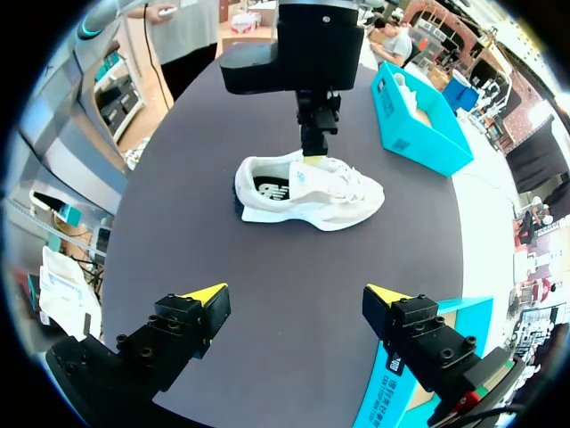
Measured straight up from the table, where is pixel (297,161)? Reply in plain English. Its height is 8.7 cm.
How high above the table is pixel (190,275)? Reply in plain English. It's 0.0 cm up.
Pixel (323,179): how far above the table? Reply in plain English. Its height is 8.5 cm.
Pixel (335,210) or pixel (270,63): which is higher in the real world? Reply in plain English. Pixel (270,63) is higher.
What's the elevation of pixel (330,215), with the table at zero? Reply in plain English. It's 5.1 cm up.
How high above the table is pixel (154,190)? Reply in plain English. It's 0.0 cm up.
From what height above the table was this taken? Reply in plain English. The camera is at 34.1 cm.
